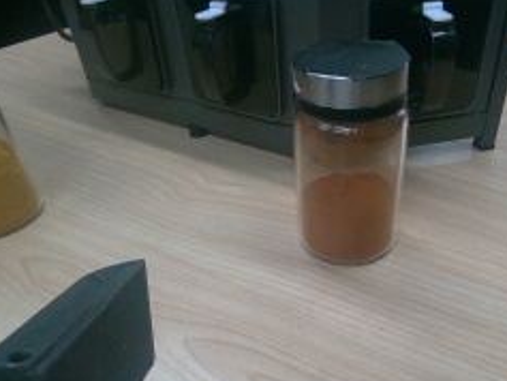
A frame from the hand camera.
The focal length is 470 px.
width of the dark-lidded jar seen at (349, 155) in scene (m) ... 0.058
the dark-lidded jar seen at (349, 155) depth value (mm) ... 228
